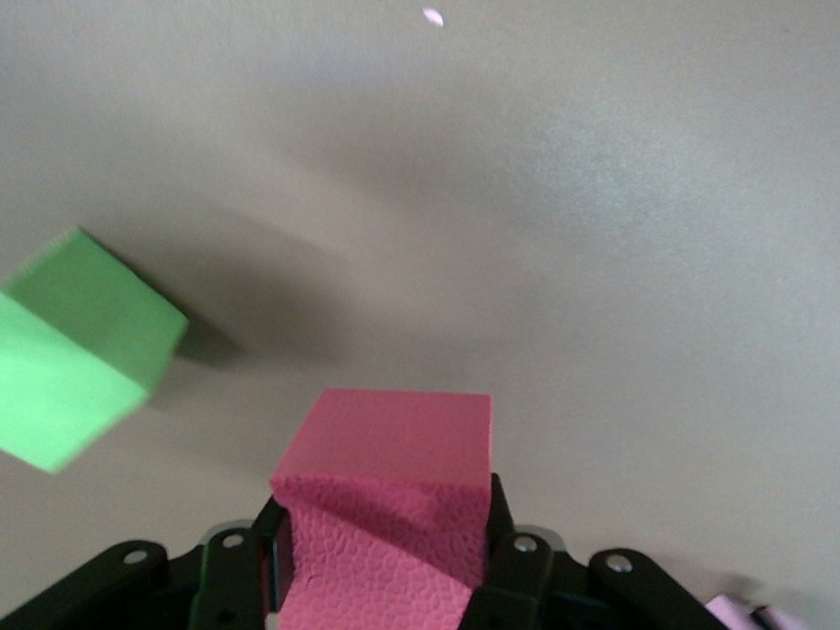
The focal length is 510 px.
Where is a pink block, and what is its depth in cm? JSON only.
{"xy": [381, 479], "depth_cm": 12.9}
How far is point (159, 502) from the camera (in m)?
0.297
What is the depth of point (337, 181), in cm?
22.3
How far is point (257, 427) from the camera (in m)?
0.281
